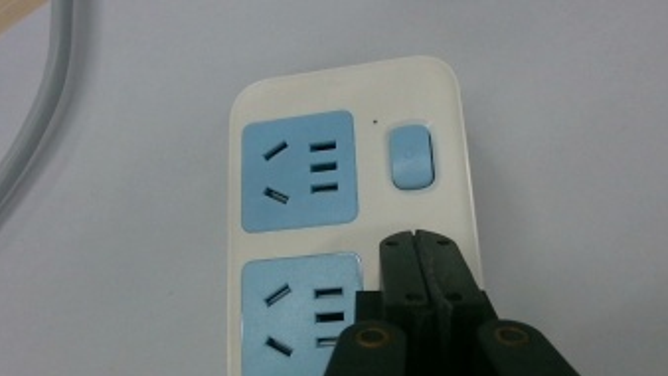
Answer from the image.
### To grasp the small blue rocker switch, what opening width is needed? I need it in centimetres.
1.1 centimeters

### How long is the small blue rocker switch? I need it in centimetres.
1.8 centimeters

